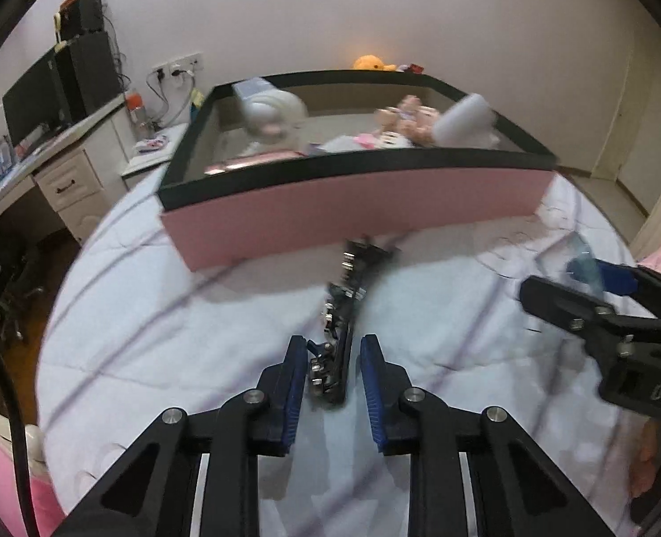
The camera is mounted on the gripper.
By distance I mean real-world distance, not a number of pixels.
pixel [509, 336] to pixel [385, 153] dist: 11cm
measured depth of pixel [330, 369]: 11cm
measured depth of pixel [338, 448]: 9cm
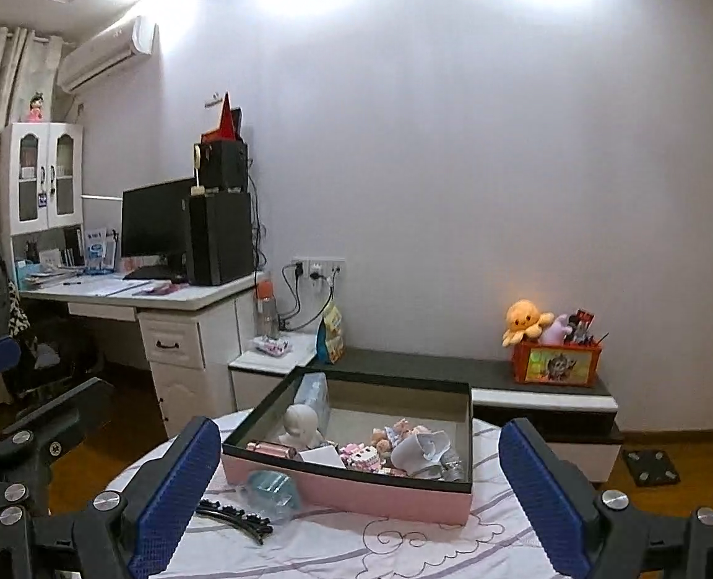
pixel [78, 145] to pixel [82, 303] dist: 128cm
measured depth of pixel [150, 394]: 191cm
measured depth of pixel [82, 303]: 135cm
